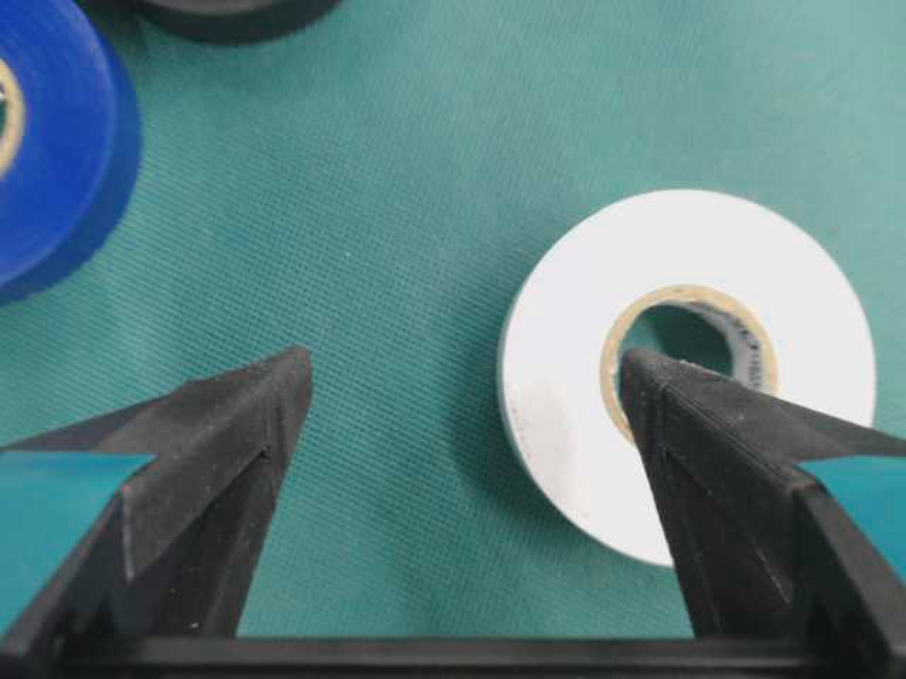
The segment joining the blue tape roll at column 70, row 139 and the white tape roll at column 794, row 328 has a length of 15.0 cm.
